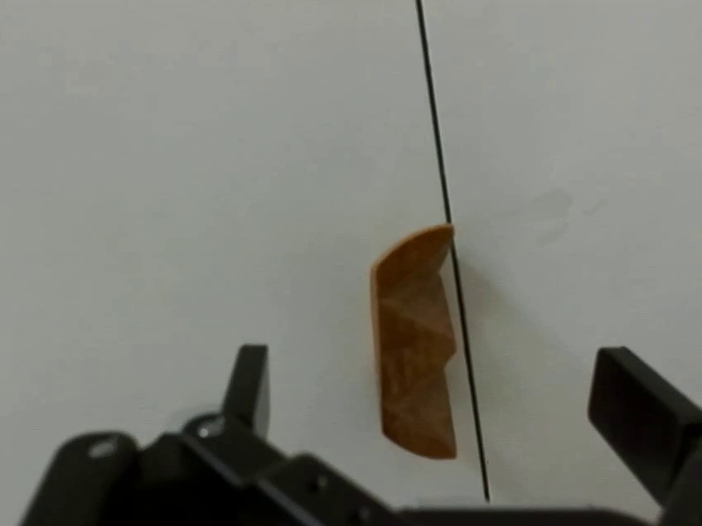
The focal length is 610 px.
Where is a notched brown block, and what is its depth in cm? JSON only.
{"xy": [414, 345], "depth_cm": 18.1}
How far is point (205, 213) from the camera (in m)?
0.193
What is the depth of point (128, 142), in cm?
18.7
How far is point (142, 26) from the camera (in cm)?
17.7
